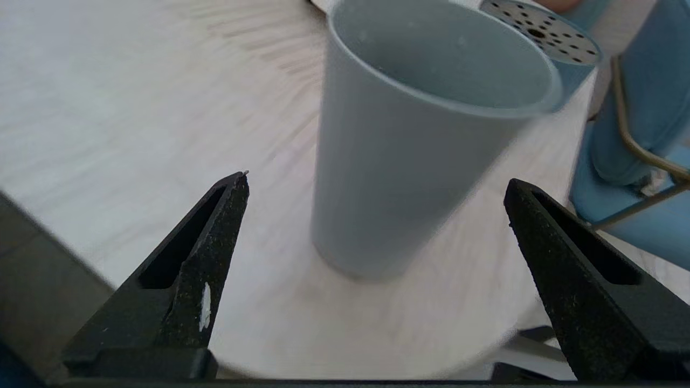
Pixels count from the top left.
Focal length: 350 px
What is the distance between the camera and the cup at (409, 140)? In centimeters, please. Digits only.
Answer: 11.1
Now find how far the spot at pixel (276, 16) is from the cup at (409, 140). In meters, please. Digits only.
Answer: 0.370
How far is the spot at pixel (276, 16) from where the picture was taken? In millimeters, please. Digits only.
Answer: 410
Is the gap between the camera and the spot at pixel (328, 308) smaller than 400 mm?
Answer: Yes.
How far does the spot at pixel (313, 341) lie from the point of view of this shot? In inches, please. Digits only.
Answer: 6.6
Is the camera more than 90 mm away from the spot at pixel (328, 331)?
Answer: Yes.
